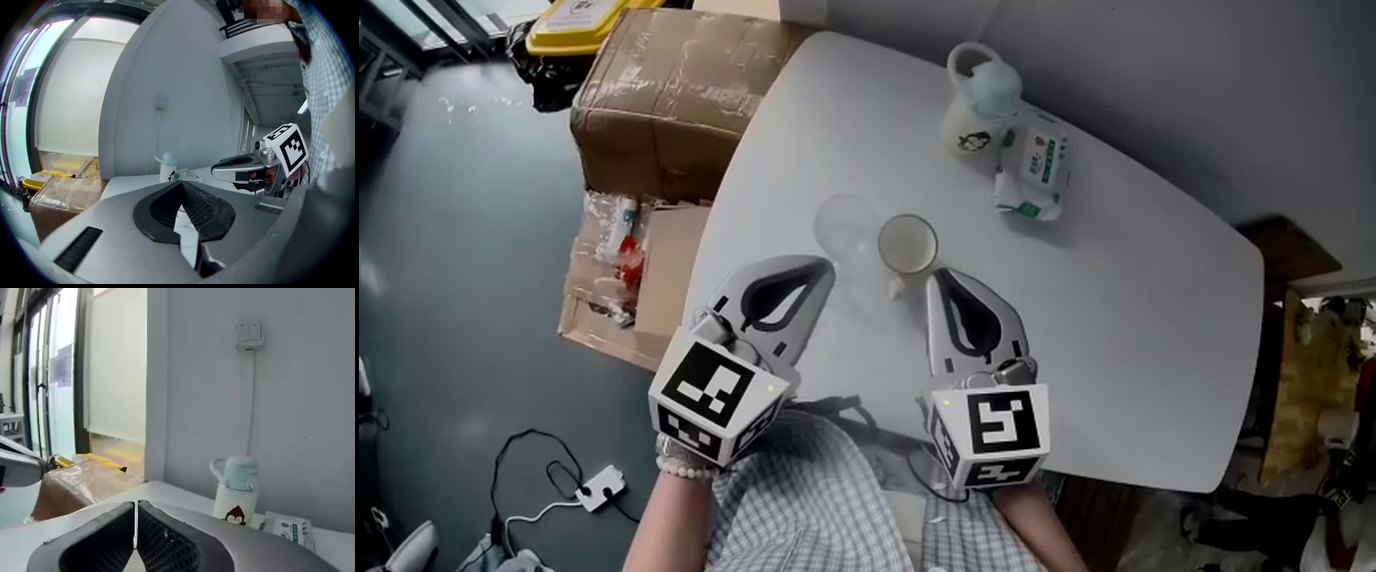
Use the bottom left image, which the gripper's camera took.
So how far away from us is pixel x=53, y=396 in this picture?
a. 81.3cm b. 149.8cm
b. 149.8cm
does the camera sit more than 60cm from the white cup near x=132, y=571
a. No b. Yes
a. No
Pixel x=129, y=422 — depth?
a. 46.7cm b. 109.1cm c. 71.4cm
b. 109.1cm
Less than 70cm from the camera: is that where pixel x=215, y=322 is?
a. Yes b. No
a. Yes
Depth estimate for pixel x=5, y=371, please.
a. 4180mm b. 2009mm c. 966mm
b. 2009mm
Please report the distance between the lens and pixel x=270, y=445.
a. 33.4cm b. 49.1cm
b. 49.1cm
